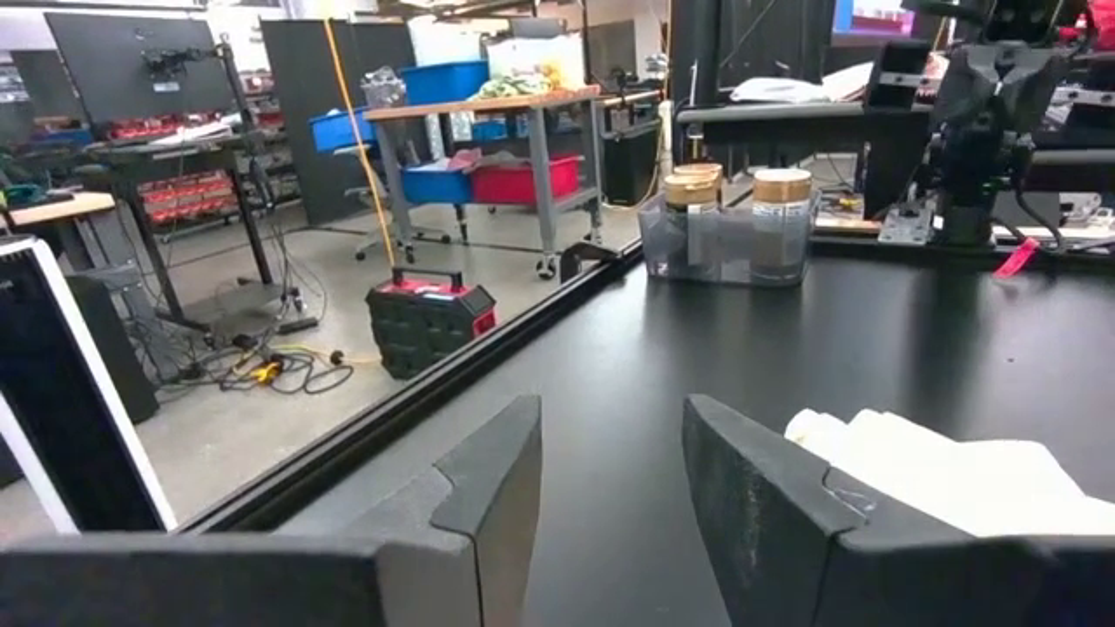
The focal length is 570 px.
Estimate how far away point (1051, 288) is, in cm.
53.8
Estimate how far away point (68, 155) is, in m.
2.409
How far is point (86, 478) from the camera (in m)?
1.029
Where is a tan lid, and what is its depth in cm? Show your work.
Pixel: (784, 183)
Opposite edges: (755, 185), (810, 185)
Size in pixels = 810 − 755 = 55 px
Real size ≈ 5.6 cm
Distance from the camera = focal length × real size ÷ size in pixels = 570 × 5.6 ÷ 55 = 58.0 cm
